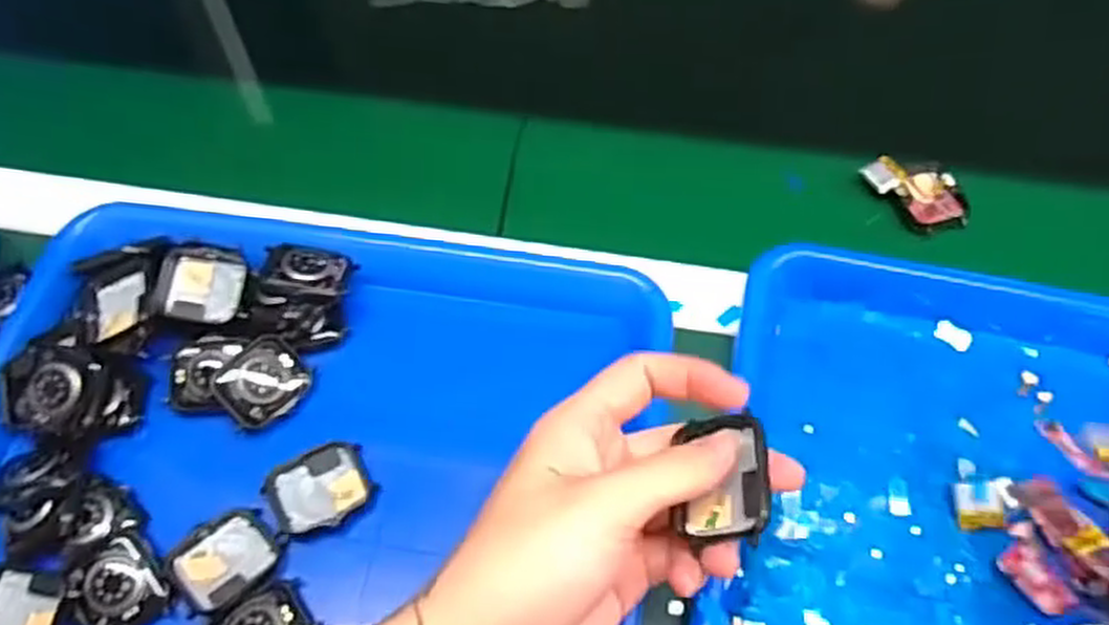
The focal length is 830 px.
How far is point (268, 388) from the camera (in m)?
0.411
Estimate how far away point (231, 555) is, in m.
0.373
